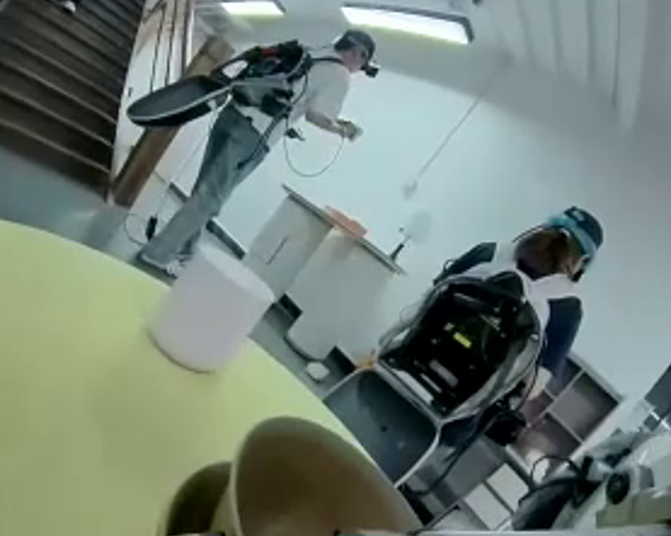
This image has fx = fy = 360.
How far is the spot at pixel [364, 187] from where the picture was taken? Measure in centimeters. Approx. 280.7 cm.
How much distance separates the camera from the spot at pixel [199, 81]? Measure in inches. Approx. 60.5 in.
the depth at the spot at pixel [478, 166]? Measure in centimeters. Approx. 243.5 cm.
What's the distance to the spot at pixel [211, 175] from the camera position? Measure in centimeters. Approx. 164.7 cm.
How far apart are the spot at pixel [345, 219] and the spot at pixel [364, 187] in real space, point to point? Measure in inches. Approx. 21.2 in.
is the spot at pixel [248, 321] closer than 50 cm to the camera Yes.
